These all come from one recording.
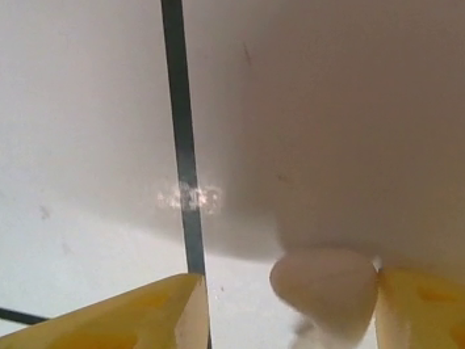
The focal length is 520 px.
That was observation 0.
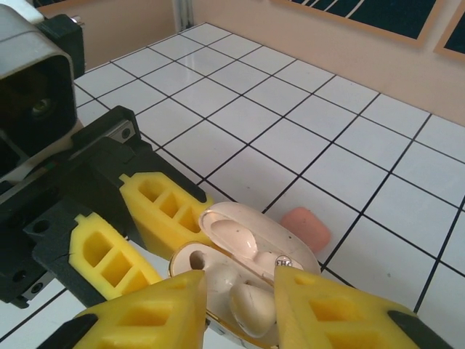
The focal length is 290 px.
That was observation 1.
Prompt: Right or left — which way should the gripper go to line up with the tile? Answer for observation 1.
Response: right

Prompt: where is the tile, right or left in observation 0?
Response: left

